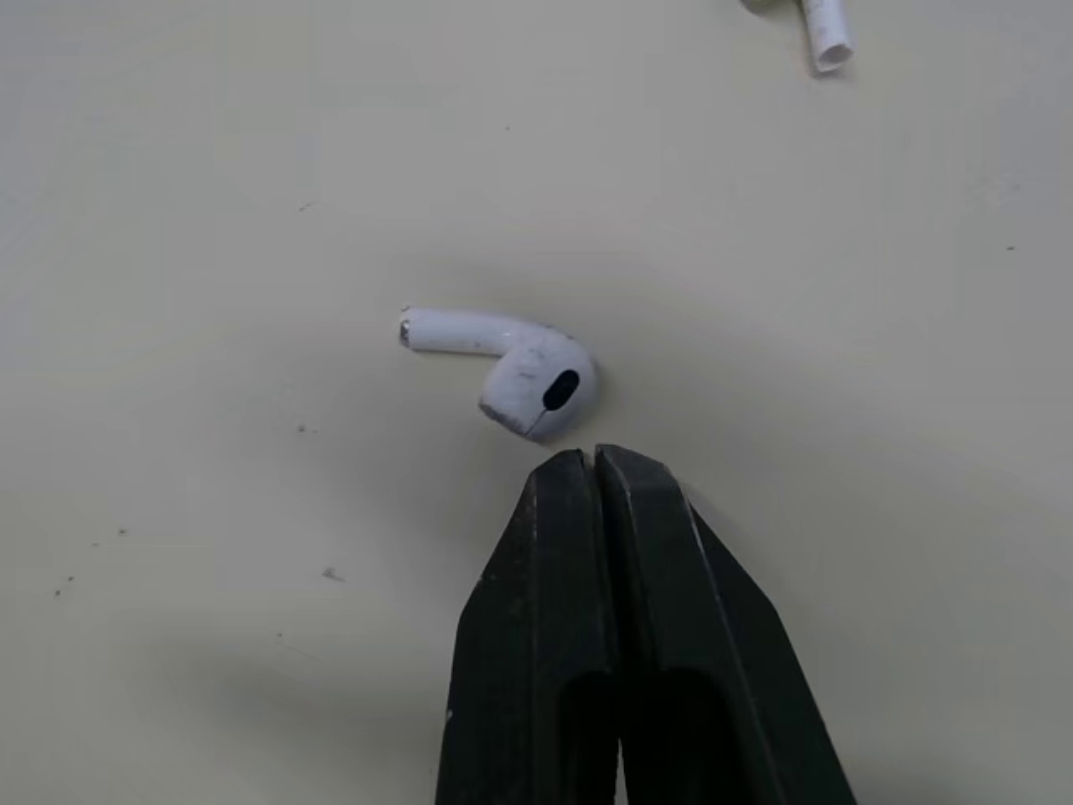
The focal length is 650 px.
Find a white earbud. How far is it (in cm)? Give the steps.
Pixel: (542, 381)
Opposite edges: (427, 309), (582, 412)
Size in the image = sqrt((582 - 427)^2 + (412 - 309)^2) = 186 px
True size ≈ 2.9 cm
Distance from the camera = focal length * true size / size in the image = 650 * 2.9 / 186 = 10.1 cm
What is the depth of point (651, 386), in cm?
10.9
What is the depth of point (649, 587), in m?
0.06
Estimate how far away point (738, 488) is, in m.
0.10
